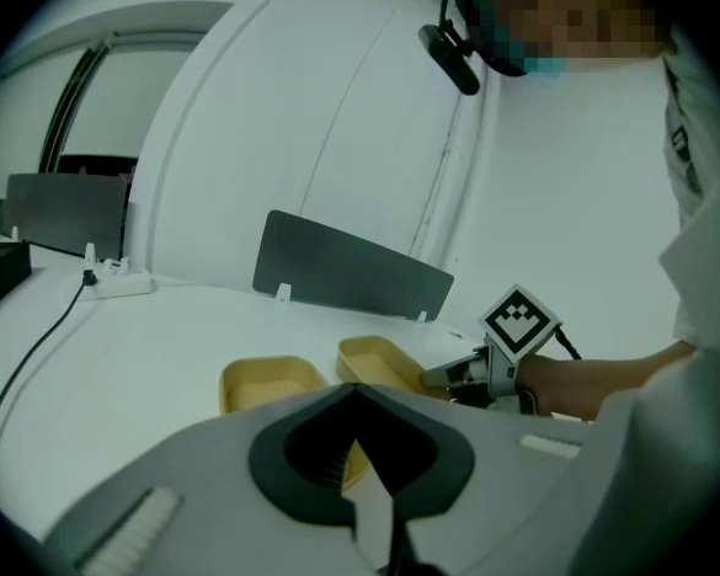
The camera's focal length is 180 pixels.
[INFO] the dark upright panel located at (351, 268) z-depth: 593 millimetres
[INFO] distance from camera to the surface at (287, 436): 52 millimetres
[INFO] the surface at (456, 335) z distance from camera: 825 millimetres
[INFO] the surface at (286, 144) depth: 484 millimetres
